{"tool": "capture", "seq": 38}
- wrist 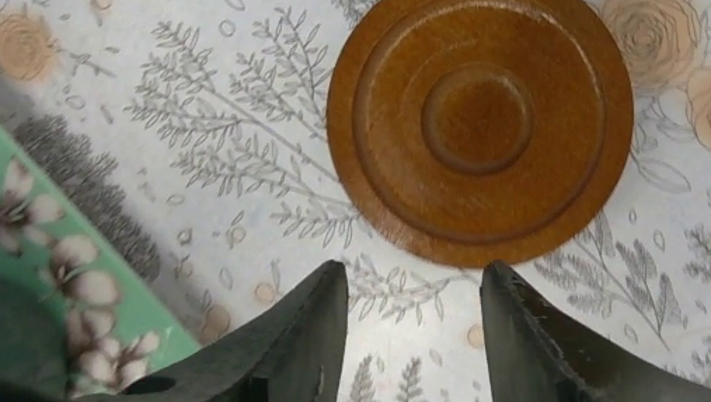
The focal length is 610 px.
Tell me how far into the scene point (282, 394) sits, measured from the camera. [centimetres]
7.9 centimeters

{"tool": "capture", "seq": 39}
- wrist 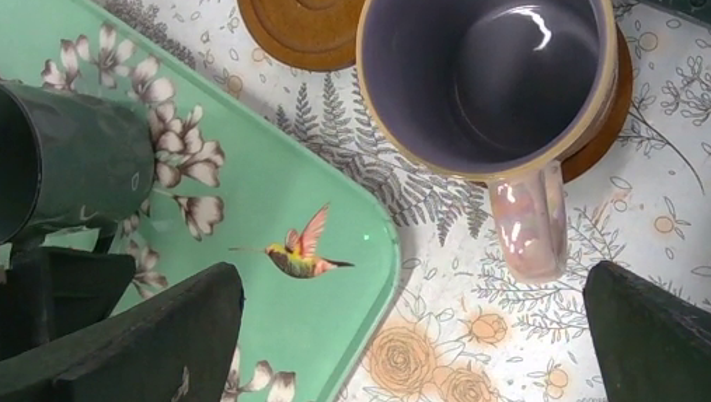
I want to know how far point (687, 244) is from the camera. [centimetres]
27.9 centimeters

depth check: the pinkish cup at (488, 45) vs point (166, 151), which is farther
point (166, 151)

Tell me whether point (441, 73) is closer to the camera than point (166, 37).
yes

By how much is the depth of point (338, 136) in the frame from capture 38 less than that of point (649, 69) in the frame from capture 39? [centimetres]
5.3 centimeters

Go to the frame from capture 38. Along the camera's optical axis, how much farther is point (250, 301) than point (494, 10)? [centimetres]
4.7 centimeters

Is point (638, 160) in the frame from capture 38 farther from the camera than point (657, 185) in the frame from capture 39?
no

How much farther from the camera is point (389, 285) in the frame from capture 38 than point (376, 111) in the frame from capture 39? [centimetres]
3.3 centimeters

